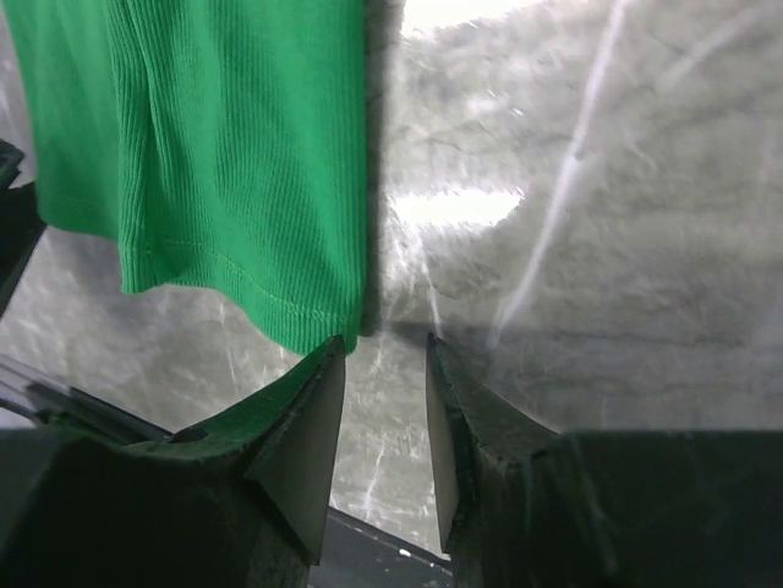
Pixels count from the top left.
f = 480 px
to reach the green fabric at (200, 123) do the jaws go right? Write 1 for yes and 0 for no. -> 0
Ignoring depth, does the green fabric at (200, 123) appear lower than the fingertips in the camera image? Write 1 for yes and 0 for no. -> 0
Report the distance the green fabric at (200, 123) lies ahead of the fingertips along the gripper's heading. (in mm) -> About 58mm
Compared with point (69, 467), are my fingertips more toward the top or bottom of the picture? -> Top
